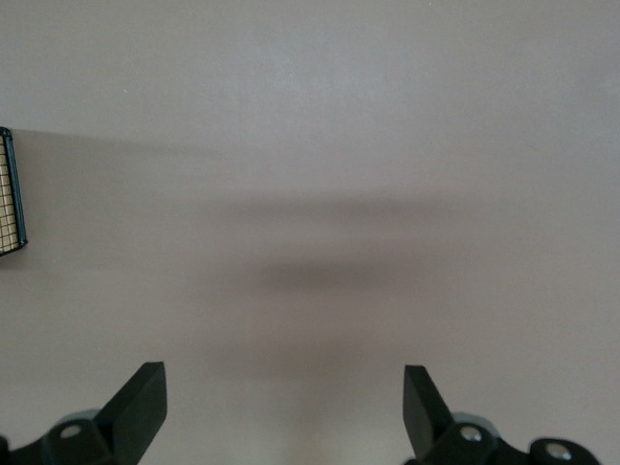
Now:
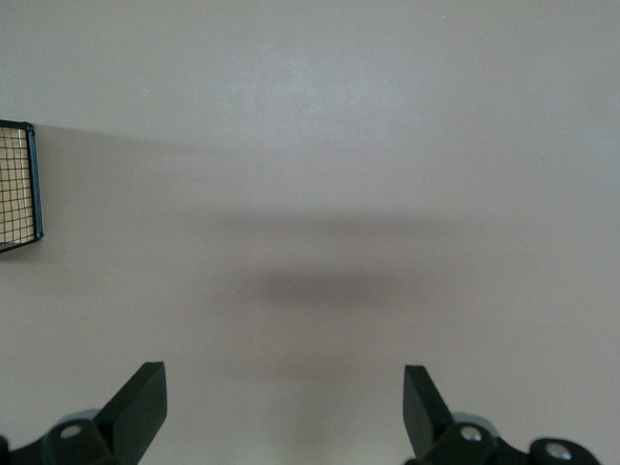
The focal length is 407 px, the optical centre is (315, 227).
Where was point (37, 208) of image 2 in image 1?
[19, 215]
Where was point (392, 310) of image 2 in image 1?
[385, 306]
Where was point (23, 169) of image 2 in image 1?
[2, 175]
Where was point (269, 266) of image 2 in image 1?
[259, 266]
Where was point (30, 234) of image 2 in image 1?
[14, 241]
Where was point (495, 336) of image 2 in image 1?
[491, 329]
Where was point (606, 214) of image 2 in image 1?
[601, 202]
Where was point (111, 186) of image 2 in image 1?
[94, 191]
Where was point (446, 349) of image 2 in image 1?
[441, 343]
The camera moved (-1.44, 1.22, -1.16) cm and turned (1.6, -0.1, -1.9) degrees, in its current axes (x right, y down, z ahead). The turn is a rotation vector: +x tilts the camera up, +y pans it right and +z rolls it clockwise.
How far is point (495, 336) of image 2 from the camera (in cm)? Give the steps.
Same point in image 1: (491, 329)
Lens distortion: small
With the camera's turn undone = (491, 329) rotated by (-1.6, 0.1, 1.9) degrees = (489, 347)
Shift in y = 347 − 336 = 11 px
Pixels from centre = 347 − 227 = 120 px
Depth = (focal length × move down − pixels from centre × move ahead) / shift = (407 × 1.22 − 120 × (-1.16)) / 11 = (496.54 − (-139.2)) / 11 = 635.74 / 11 = 57.8 cm
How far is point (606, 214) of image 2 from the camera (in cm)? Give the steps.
Same point in image 1: (601, 202)
Lens distortion: small
With the camera's turn undone = (601, 202) rotated by (-1.6, 0.1, 1.9) degrees = (602, 223)
Shift in y = 223 − 214 = 9 px, too small to triangulate
Depth by eye ≈ 55.5 cm
